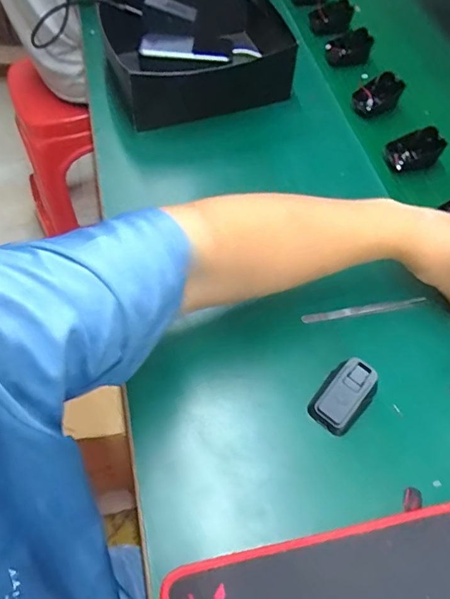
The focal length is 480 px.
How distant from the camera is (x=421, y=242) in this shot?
1.434 ft

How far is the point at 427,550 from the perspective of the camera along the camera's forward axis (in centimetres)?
39.4

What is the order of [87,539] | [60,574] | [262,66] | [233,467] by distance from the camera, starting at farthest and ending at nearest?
[262,66]
[233,467]
[87,539]
[60,574]

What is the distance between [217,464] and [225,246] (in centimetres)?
19.5

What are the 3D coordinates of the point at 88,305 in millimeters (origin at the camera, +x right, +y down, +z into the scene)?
(-82, 4, 291)

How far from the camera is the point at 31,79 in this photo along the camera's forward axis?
1.044 m

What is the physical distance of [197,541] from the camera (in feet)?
1.306

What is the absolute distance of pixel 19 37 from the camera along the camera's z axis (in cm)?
188.2

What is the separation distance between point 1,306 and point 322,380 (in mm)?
317

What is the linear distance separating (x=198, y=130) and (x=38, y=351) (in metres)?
0.471

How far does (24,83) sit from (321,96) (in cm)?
74.5

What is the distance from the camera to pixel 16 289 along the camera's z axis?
0.265 metres

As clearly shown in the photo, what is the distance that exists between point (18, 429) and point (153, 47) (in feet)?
1.916

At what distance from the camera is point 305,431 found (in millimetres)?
451

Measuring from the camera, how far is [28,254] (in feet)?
0.949

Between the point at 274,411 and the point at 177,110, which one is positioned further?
the point at 177,110

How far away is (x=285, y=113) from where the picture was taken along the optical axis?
645 mm

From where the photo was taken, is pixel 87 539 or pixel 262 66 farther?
pixel 262 66

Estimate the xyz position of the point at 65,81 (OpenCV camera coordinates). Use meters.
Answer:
(-0.320, -0.438, 0.967)

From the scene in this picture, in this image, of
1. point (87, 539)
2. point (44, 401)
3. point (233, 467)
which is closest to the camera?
point (44, 401)

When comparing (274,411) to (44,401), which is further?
(274,411)

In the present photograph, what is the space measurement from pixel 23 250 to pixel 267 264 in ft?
0.662

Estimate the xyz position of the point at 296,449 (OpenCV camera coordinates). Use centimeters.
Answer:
(6.6, 13.8, 44.4)
